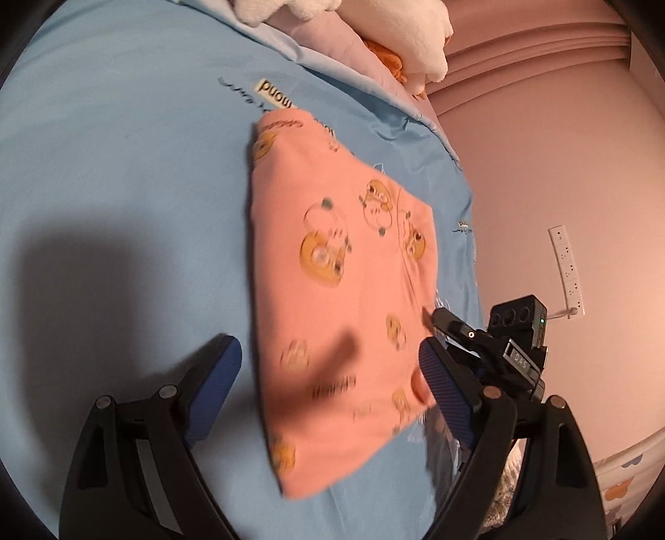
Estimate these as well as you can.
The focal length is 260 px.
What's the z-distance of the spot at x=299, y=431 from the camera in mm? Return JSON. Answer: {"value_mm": 112}
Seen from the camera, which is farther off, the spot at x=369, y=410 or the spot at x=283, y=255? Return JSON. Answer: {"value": "spot at x=369, y=410"}
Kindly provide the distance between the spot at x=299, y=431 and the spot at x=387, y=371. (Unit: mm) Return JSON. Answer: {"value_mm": 81}
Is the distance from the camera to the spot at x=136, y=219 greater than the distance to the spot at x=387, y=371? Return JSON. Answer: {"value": false}
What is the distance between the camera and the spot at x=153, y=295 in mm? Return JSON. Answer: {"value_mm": 86}
